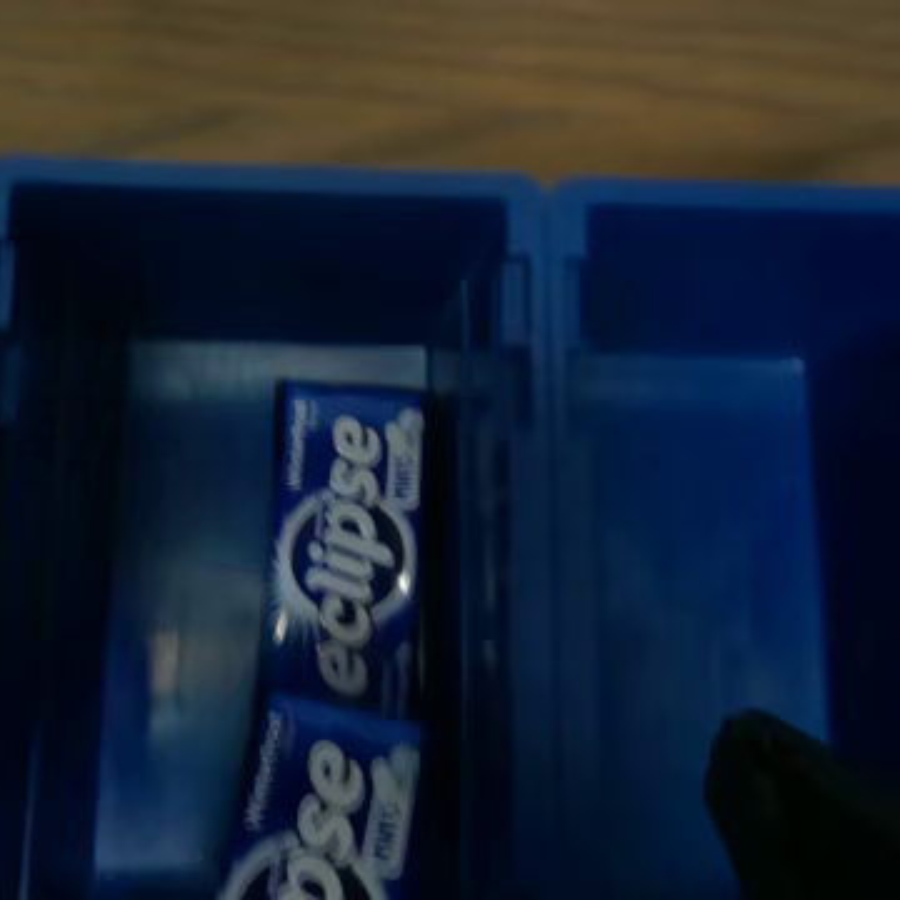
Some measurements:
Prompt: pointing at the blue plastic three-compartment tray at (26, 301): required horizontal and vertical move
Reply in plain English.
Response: That's 5.7 cm left and 2.9 cm up.

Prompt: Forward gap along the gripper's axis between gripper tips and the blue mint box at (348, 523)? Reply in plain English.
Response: Something like 8.4 cm.

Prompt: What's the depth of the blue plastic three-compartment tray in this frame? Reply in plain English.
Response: I'd estimate 14.6 cm.

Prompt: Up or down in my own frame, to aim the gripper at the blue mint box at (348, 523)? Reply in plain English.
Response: Shift down.

